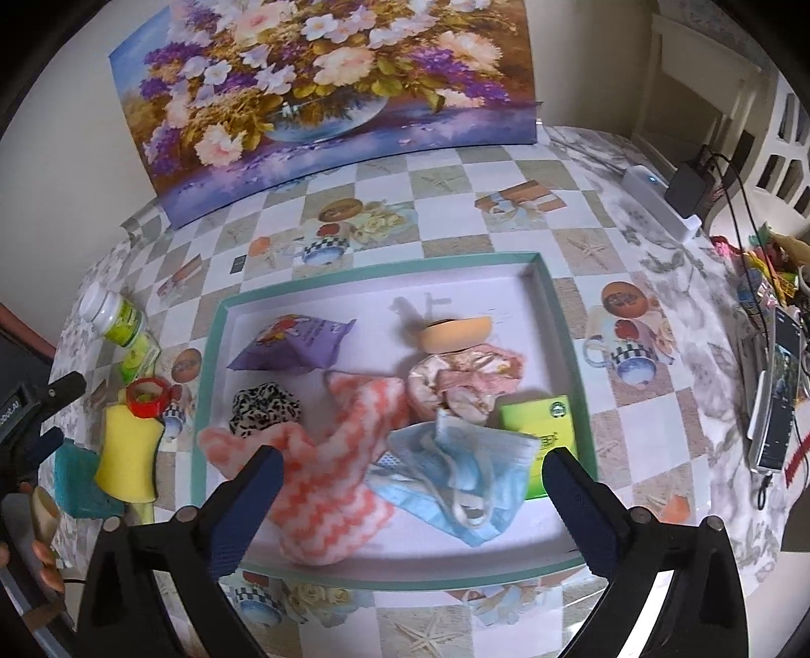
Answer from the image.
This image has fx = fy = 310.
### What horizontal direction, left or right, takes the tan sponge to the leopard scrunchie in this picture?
left

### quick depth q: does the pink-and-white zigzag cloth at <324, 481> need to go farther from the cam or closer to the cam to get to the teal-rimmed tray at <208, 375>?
farther

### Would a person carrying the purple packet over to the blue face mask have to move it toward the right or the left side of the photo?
right

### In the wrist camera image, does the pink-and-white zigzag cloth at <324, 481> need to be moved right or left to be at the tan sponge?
right

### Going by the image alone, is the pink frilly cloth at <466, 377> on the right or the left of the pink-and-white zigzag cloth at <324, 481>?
right

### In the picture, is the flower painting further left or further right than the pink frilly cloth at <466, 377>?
left

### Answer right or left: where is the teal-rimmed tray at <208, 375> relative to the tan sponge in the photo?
left

